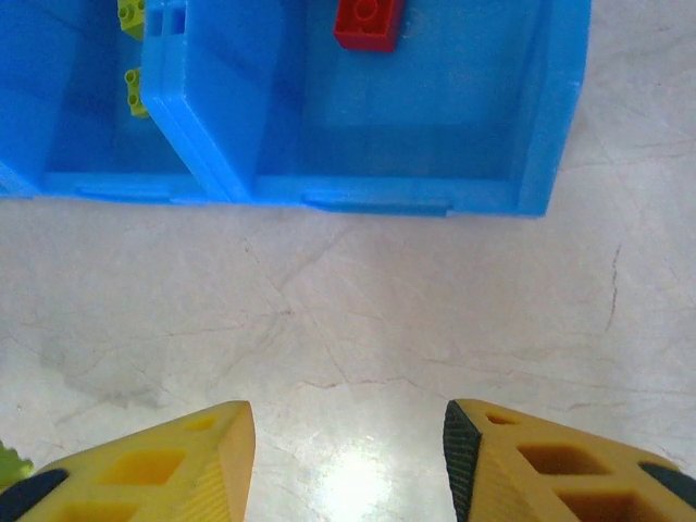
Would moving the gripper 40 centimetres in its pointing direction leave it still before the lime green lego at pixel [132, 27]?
No
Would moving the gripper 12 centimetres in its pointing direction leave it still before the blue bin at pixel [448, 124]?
Yes
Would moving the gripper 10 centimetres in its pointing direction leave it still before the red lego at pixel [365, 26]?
Yes
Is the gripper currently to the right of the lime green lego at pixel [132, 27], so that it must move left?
Yes
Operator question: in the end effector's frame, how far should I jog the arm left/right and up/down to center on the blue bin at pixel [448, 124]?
2.3 inches to the right and 1.4 inches up
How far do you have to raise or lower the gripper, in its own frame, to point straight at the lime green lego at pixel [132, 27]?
3.5 inches up
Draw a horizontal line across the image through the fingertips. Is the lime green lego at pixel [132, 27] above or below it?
Above
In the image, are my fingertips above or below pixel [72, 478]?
Above
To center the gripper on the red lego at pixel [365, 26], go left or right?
Right
